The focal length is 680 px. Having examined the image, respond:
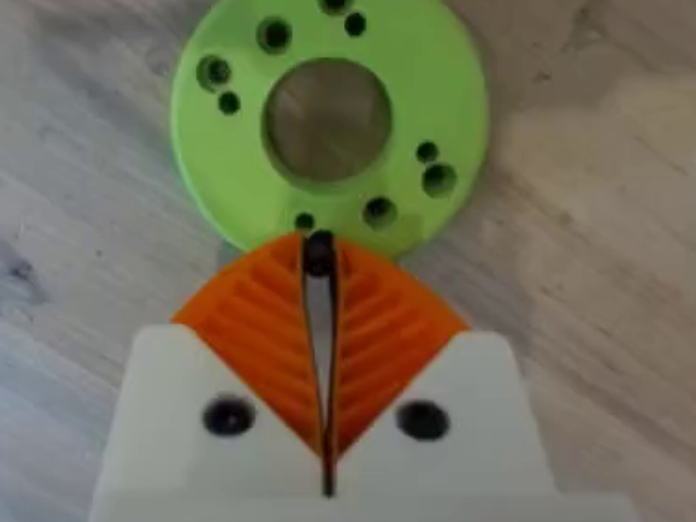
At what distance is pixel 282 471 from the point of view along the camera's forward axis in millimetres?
125

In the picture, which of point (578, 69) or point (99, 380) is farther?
point (99, 380)

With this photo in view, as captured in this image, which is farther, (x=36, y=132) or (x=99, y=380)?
(x=99, y=380)

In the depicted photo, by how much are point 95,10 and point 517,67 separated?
0.123 m

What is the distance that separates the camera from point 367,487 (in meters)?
0.119

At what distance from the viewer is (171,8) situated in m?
0.190

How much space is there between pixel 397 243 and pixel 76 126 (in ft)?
0.335

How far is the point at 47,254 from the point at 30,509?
98 millimetres

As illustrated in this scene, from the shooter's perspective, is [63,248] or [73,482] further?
[73,482]

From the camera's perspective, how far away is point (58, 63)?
0.193 metres

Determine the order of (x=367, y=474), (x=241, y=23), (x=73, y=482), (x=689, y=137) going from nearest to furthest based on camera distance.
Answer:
(x=367, y=474) < (x=241, y=23) < (x=689, y=137) < (x=73, y=482)

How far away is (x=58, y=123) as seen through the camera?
0.198 meters

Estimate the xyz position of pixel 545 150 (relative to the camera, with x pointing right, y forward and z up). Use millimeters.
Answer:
(59, 206, 33)

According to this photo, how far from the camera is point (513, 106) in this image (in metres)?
0.202

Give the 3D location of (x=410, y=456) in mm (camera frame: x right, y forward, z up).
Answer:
(11, 127, -36)

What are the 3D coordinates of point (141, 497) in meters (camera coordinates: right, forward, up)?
(-0.037, 0.119, -0.042)

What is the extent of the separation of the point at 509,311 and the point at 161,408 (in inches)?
4.76

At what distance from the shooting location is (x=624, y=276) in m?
0.220

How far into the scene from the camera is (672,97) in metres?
0.203

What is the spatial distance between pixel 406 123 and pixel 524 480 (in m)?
0.113

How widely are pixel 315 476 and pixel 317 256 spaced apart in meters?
0.077

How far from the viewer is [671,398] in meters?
0.233

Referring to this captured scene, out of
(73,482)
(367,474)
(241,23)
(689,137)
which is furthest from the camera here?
(73,482)
